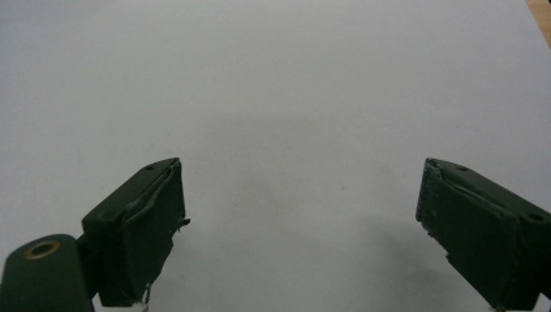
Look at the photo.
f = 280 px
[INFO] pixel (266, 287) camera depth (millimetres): 116
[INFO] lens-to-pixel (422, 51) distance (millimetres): 191
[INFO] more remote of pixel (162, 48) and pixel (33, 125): pixel (162, 48)
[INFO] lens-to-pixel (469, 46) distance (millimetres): 192
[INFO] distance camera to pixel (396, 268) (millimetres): 121
